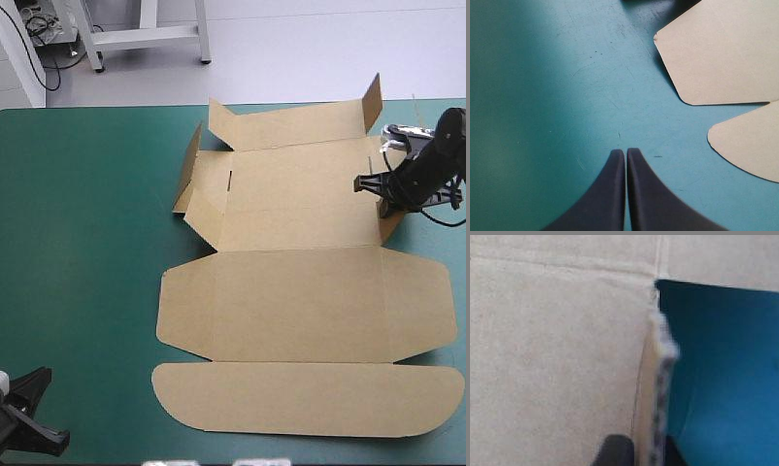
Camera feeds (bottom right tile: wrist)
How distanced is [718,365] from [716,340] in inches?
0.41

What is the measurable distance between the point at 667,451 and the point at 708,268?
0.11 metres

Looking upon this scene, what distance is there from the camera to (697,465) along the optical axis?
8.69 inches

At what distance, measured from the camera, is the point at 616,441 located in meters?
0.11

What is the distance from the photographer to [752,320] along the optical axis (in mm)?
204

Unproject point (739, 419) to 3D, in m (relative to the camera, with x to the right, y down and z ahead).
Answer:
(0.046, 0.028, 0.213)

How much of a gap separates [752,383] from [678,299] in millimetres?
44

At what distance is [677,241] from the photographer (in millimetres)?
201

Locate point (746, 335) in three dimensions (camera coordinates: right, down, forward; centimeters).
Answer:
(4.7, -0.6, 20.6)

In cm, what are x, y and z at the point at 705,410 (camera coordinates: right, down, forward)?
(3.3, 2.5, 21.6)

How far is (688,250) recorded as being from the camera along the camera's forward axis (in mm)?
202

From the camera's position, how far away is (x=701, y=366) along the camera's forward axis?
0.21 meters

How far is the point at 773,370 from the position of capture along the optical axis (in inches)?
8.10

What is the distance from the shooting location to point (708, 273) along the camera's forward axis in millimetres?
202

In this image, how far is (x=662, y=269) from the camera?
0.665 feet
